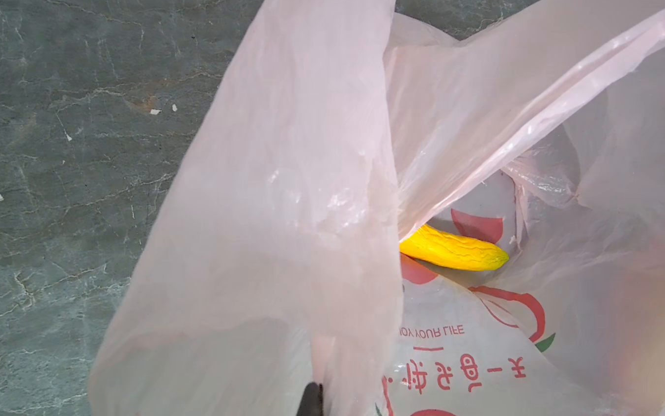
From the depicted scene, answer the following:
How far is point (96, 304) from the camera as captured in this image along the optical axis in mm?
217

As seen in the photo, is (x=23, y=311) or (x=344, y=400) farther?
(x=23, y=311)

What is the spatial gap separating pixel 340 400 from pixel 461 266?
0.776 ft

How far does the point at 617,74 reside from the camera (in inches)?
4.34

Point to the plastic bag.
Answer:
(290, 165)

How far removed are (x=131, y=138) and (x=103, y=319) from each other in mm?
121

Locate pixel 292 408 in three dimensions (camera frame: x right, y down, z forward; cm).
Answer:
(-1.4, 6.5, 11.3)

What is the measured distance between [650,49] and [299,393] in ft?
0.512

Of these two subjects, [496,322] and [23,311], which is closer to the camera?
[23,311]

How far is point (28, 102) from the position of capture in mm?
227

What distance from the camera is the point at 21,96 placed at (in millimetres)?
227

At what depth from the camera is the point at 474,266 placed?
11.57 inches

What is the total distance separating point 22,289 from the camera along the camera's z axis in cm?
20.6

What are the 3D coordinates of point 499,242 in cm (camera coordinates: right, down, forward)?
(16.5, 3.2, 32.9)

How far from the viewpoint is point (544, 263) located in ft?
0.988

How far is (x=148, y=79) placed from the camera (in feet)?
0.838

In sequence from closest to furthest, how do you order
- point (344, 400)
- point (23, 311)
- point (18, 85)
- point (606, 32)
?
point (344, 400)
point (606, 32)
point (23, 311)
point (18, 85)

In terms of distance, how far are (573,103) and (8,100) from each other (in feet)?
1.066
